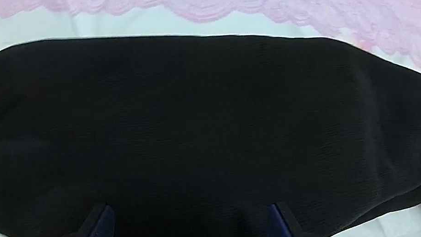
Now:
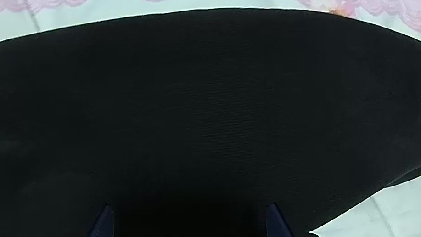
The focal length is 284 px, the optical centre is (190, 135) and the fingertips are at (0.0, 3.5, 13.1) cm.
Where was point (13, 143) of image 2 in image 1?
[39, 143]
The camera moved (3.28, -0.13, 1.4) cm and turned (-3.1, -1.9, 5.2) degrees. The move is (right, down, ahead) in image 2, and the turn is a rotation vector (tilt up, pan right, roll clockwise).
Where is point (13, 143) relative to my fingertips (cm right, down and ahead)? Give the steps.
Match in image 1: (39, 143)
Lens distortion: too large to triangulate
Estimated depth ≈ 16.2 cm
Right of the camera ≈ -11.7 cm
Down from the camera ≈ 0.6 cm
Offset = (right, down, depth) − fingertips = (-11.7, 0.6, 16.2) − (0.0, 3.5, 13.1) = (-11.7, -2.9, 3.1) cm
Between the fingers? no
